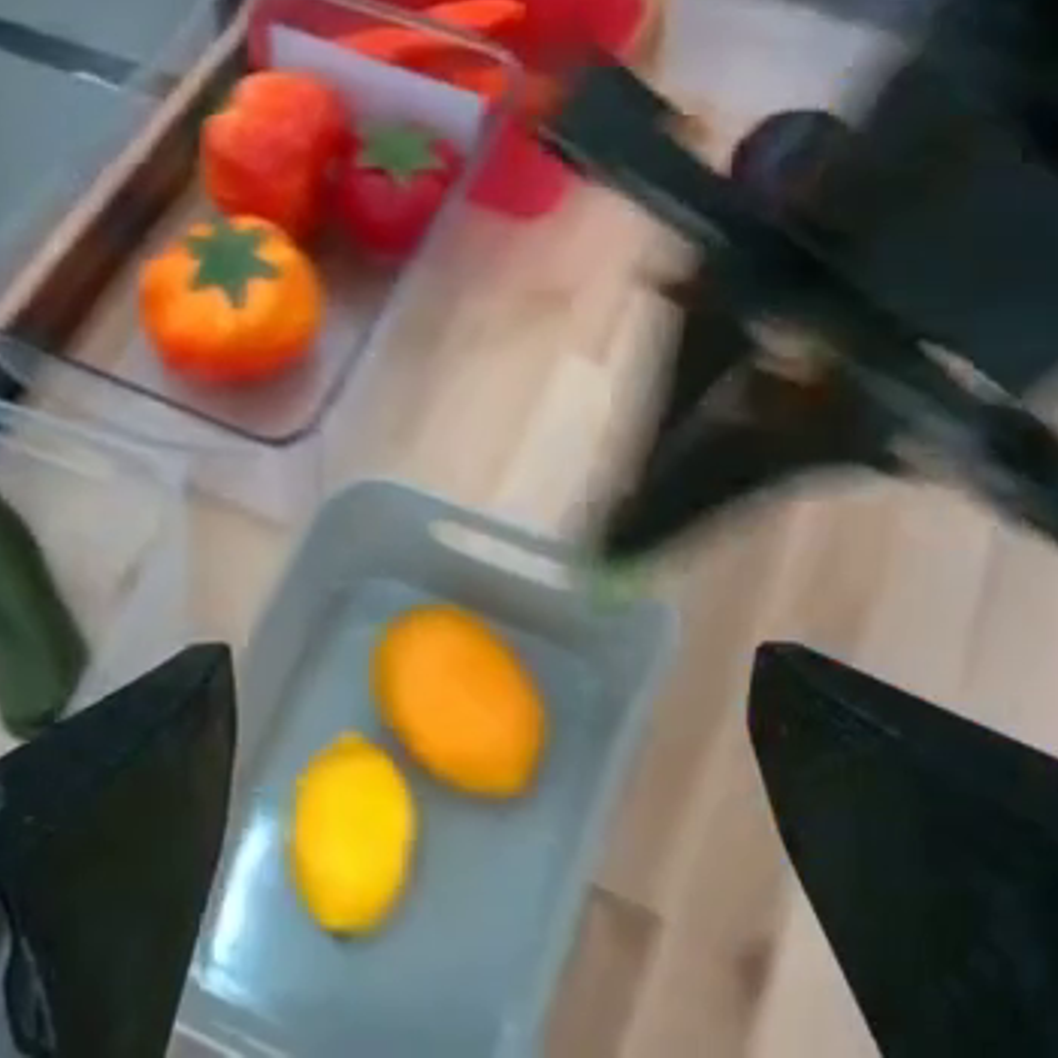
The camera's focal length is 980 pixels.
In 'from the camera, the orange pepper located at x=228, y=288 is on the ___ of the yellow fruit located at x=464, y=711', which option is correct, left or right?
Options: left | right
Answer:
left
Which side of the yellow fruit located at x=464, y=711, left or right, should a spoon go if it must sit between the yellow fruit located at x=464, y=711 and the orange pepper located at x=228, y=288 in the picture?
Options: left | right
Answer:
left
